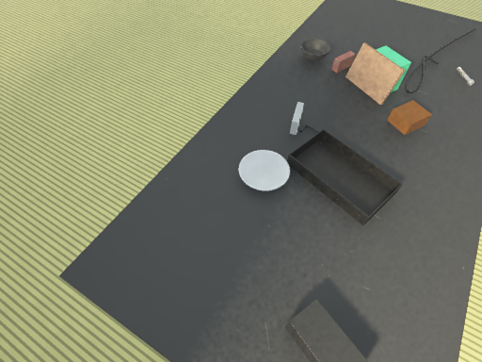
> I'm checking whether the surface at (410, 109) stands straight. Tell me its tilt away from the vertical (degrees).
90
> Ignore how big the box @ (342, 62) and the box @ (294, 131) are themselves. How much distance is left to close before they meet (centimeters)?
17.3
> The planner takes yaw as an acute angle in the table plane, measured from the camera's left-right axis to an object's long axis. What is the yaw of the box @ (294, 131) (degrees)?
73
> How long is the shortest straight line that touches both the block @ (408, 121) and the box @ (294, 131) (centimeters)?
17.3
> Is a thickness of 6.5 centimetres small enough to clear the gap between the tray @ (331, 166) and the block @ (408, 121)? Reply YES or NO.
YES
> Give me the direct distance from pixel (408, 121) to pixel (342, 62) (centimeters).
21.2
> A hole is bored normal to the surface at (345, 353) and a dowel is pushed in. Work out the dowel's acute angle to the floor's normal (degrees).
0
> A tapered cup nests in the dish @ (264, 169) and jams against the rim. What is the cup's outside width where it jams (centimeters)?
8.4
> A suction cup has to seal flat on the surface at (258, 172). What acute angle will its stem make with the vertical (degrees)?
0
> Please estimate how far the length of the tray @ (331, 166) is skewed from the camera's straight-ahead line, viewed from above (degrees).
42
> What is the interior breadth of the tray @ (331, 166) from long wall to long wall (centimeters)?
9.1
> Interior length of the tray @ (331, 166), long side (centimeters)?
16.3
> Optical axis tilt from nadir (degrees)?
36
